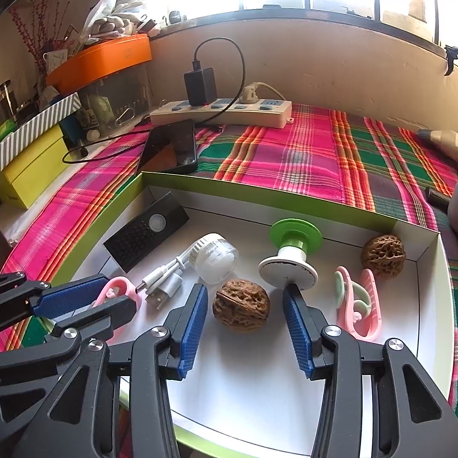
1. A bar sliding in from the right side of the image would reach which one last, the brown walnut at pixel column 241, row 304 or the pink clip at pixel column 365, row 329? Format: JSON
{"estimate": "the brown walnut"}
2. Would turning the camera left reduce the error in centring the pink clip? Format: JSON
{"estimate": "no"}
